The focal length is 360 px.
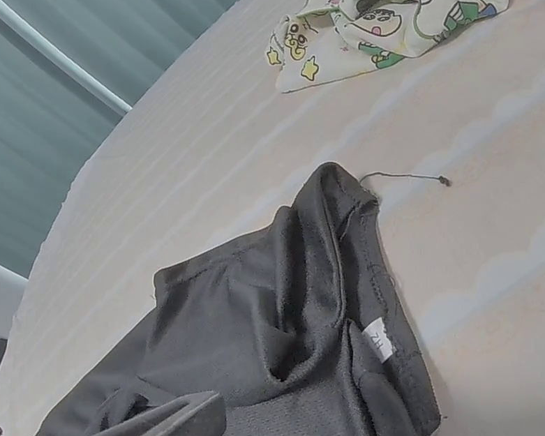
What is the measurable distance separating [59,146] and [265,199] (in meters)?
1.915

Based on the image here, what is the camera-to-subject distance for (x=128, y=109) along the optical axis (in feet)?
5.619

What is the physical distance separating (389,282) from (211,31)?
1149 millimetres

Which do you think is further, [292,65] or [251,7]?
[251,7]

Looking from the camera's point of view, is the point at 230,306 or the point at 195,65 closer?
the point at 230,306

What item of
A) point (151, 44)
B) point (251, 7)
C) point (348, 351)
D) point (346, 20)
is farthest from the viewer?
point (151, 44)

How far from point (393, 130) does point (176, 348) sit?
20.8cm

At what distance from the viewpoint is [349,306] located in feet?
0.546

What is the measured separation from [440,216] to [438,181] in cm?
2.2

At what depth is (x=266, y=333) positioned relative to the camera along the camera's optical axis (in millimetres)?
169

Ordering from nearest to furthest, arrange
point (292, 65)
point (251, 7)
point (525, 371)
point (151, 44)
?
1. point (525, 371)
2. point (292, 65)
3. point (251, 7)
4. point (151, 44)

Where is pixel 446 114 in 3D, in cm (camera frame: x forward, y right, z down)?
(19.0, 10.0, -6.2)

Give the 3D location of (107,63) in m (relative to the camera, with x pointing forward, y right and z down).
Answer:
(1.557, -0.766, -0.669)

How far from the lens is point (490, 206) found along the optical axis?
143mm

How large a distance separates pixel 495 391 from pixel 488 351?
0.051 ft

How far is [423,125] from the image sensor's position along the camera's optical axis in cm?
20.1

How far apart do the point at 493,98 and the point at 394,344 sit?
144 millimetres

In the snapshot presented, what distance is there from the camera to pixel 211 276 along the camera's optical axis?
0.265m

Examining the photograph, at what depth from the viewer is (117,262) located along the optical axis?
494 millimetres

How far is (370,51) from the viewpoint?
0.266 metres

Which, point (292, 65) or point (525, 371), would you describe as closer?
point (525, 371)

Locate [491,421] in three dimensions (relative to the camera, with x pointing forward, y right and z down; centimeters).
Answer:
(10.0, 7.2, 7.3)

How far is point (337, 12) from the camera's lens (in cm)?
30.2
